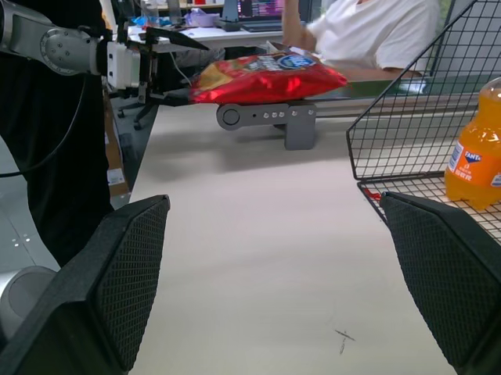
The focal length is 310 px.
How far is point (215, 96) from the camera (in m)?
0.40
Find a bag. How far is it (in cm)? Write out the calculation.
Location: (284, 76)
Edge pixels: (194, 88), (335, 70)
Size in pixels = sqrt((335 - 194)^2 + (88 - 70)^2) = 142 px
Physical size: about 20.2 cm
Depth = focal length * physical size / size in pixels = 310 * 20.2 / 142 = 44.1 cm
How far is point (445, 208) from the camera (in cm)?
7.4
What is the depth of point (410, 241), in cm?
8.5
